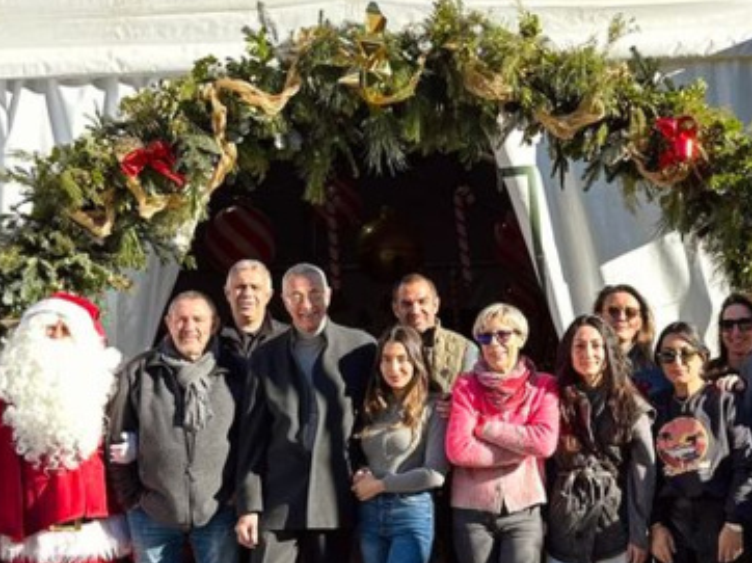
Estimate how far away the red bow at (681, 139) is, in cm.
507.8
